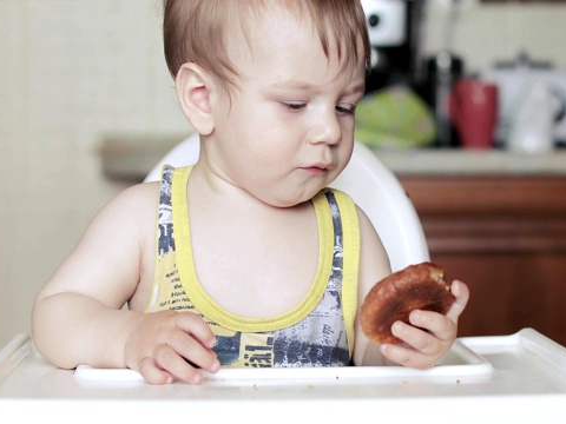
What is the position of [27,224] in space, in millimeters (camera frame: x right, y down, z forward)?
(-636, 31, 2598)

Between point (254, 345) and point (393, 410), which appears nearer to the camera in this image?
point (393, 410)

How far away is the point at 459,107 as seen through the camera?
7.71ft

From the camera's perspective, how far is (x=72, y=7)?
257 cm

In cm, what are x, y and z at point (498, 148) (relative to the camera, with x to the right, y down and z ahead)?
(49, -14, 236)

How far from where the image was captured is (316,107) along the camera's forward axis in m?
0.97

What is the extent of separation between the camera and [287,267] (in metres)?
1.04

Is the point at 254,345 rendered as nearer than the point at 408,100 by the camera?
Yes

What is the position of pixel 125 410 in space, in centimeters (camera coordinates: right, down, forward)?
(-11, 14, 72)

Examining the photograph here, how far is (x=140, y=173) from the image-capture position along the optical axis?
225 centimetres

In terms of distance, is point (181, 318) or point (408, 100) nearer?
point (181, 318)

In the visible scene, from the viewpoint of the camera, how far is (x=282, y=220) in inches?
42.5

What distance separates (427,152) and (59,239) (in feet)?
3.26

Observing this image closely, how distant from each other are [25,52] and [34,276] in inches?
21.8

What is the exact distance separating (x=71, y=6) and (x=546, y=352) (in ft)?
6.25

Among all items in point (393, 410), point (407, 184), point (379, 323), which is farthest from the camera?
point (407, 184)

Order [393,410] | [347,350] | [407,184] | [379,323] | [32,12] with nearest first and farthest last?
[393,410] < [379,323] < [347,350] < [407,184] < [32,12]

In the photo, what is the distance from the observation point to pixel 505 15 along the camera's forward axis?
263 centimetres

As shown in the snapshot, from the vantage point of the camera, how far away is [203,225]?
1.04 m

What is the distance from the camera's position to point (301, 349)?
3.31ft

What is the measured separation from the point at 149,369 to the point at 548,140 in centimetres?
167

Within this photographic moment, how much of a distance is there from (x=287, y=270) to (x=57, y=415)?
37 centimetres

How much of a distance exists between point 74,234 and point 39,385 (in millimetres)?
1809
